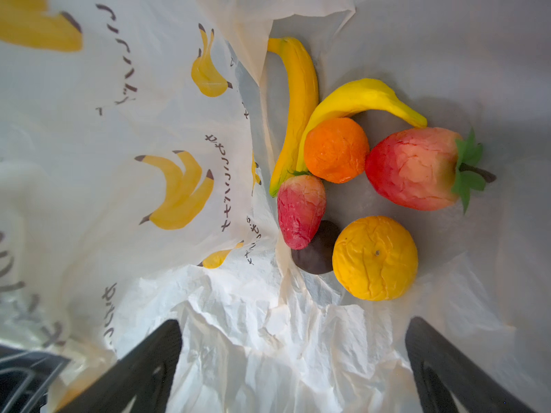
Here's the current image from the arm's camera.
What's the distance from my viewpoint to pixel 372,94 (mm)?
Approximately 178 mm.
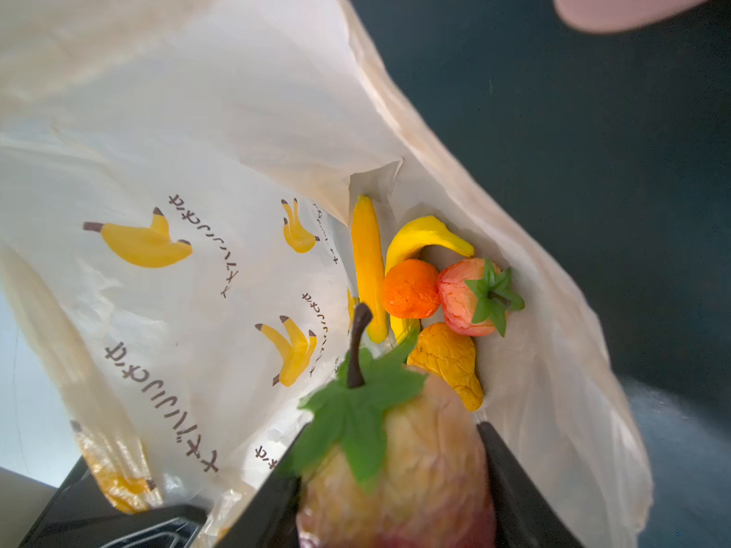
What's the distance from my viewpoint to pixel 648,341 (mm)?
Approximately 150 mm.
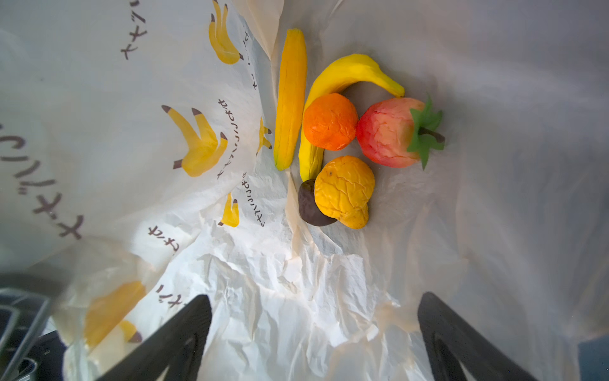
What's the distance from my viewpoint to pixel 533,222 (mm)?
Approximately 144 mm.
